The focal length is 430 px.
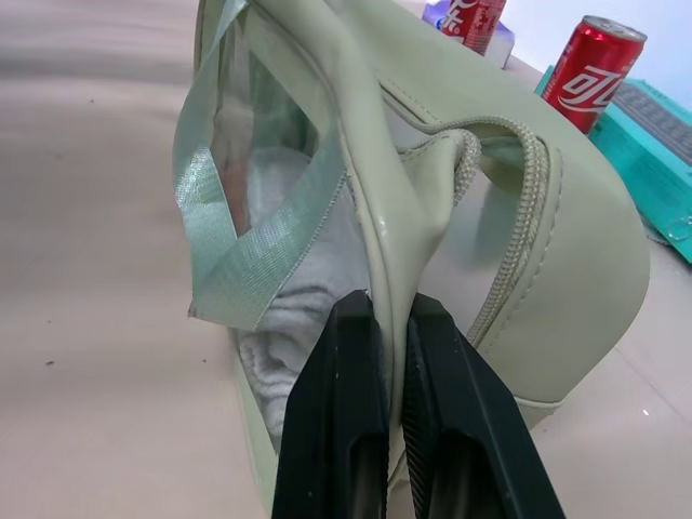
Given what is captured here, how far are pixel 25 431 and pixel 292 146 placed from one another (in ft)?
0.558

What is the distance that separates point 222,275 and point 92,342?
0.116 metres

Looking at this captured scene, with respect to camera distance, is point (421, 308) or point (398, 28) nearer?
point (421, 308)

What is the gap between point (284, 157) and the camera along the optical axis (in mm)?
210

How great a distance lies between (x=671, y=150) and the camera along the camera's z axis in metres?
0.409

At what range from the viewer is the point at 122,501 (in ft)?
0.545

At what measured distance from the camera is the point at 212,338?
0.738ft

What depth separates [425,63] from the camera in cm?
12.7

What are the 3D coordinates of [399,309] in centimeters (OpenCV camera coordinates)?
(1.0, 0.9, 7.9)

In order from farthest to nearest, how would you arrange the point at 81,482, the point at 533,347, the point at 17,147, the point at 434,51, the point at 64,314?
the point at 17,147
the point at 64,314
the point at 81,482
the point at 434,51
the point at 533,347

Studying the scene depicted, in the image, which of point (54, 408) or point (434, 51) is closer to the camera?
point (434, 51)

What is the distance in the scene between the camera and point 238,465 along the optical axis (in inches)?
7.25

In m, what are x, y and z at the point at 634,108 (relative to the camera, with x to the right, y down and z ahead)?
(0.323, -0.167, 0.476)

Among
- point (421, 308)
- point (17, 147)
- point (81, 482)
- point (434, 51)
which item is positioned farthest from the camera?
point (17, 147)

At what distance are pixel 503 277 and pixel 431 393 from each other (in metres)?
0.037

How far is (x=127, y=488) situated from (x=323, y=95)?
167mm

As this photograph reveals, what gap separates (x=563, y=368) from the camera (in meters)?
0.111

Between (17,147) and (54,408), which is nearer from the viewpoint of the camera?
(54,408)

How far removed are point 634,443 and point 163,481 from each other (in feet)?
0.788

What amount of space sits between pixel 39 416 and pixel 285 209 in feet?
0.496

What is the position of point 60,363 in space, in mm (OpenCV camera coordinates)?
(-133, 49, 198)

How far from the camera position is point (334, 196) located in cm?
10.5

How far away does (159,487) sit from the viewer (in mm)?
172
